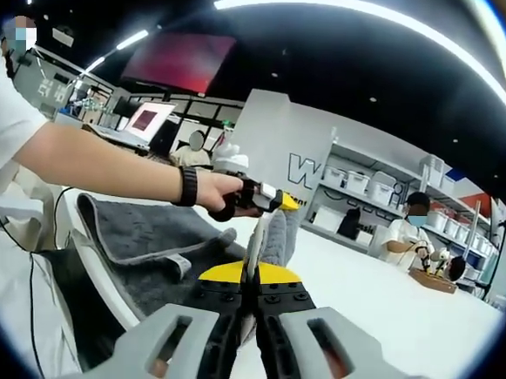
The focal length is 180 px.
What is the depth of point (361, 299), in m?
0.303
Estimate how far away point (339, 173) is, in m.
2.207
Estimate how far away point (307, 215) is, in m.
2.514
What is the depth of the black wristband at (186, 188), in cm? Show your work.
Real size: about 6.2 cm
Opposite edges: (184, 206), (190, 167)
Size in pixels = sqrt((190 - 184)^2 + (206 - 167)^2) = 39 px
Distance from the camera = focal length * real size / size in pixels = 180 * 6.2 / 39 = 28.6 cm
